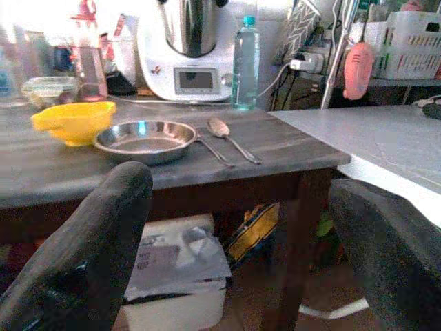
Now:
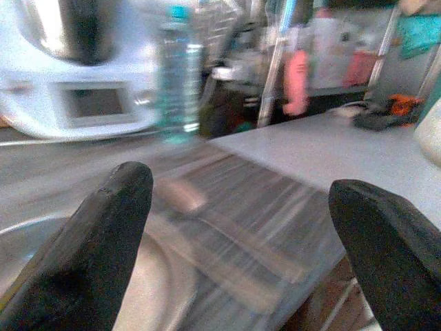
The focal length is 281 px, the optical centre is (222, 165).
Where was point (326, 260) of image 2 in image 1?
[285, 162]
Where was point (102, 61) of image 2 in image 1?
[203, 54]
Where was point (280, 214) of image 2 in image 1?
[277, 144]
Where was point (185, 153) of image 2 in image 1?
[243, 114]
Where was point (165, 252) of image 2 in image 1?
[194, 136]
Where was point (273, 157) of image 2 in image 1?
[308, 123]
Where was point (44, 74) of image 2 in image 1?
[169, 63]
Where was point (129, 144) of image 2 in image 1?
[211, 107]
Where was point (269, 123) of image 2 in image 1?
[329, 105]
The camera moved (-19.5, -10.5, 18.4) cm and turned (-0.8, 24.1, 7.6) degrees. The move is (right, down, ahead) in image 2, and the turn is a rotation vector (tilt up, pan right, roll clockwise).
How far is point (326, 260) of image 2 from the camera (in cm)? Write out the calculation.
Same point in image 1: (285, 162)
Lens distortion: small
With the camera's turn undone = (285, 162) rotated by (0.8, -24.1, -7.6) degrees = (164, 158)
Parallax in x = 164 - 326 = -162 px
Pixels from centre = 164 - 222 = -58 px
Depth = (focal length * move right - pixels from centre * move ahead) / parallax = (281 * (-19.5) - (-58) * 18.4) / (-162) = (-5479.5 - (-1067.2)) / (-162) = -4412.3 / (-162) = 27.2 cm
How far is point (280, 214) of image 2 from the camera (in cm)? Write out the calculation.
Same point in image 1: (277, 144)
Lens distortion: small
With the camera's turn undone = (277, 144) rotated by (0.8, -24.1, -7.6) degrees = (154, 141)
Parallax in x = 154 - 280 = -126 px
Pixels from centre = 154 - 222 = -68 px
Depth = (focal length * move right - pixels from centre * move ahead) / parallax = (281 * (-19.5) - (-68) * 18.4) / (-126) = (-5479.5 - (-1251.2)) / (-126) = -4228.3 / (-126) = 33.6 cm
